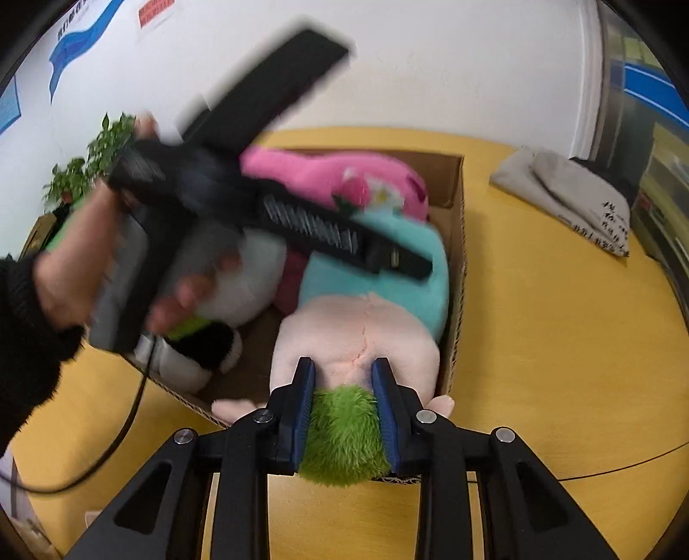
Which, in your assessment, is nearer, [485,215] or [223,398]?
[223,398]

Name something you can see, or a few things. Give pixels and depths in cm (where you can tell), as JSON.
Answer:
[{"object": "cardboard box", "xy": [457, 267]}, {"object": "table", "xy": [559, 343], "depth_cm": 21.2}]

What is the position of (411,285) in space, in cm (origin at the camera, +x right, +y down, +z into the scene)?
(4.2, -0.6, 16.0)

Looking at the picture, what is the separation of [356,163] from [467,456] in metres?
0.236

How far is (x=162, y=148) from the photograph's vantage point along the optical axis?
6.8 cm

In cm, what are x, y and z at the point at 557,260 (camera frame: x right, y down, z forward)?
(31.3, -5.2, 29.3)

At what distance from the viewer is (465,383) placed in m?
0.203

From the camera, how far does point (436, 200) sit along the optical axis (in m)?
0.360

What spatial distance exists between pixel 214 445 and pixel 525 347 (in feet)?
0.879

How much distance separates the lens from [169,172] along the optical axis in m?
0.071

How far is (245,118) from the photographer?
0.076 meters

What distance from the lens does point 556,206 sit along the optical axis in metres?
0.345

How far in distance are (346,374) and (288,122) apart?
0.874 m

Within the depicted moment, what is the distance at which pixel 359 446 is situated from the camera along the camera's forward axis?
94mm

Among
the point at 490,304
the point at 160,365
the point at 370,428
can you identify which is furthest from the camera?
the point at 490,304

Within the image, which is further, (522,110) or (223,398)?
(522,110)

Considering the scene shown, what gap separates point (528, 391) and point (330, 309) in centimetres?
19.7

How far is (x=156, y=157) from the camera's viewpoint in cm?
6.8
